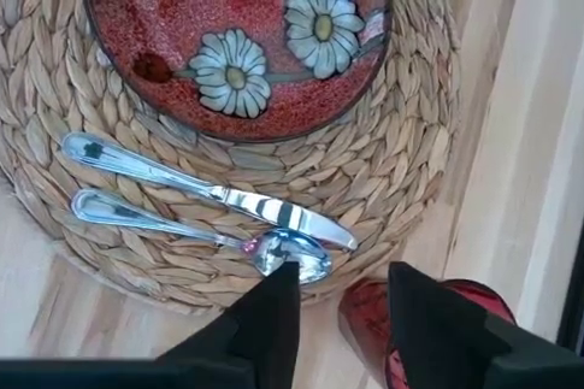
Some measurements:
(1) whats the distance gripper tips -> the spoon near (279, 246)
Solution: I'd put it at 163 millimeters.
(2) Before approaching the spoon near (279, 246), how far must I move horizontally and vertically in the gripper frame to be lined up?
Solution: You'd move 31 millimeters to the left and 58 millimeters down.
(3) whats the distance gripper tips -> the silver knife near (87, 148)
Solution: I'd put it at 229 millimeters.
